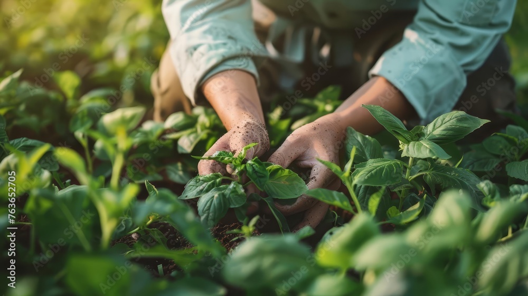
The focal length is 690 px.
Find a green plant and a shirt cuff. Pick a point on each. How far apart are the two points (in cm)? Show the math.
Green plant: pixel (402, 173), depth ≈ 90.5 cm
Shirt cuff: pixel (422, 75), depth ≈ 115.2 cm
Gap in the image plane ≈ 17.6 cm
Depth gap = 115.2 - 90.5 = 24.7 cm
Distance = √(gap in the image plane² + depth gap²) = √(17.6² + 24.7²) = 30.3 cm
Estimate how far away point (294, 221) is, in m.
1.002
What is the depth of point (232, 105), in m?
1.099
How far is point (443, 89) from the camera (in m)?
1.181
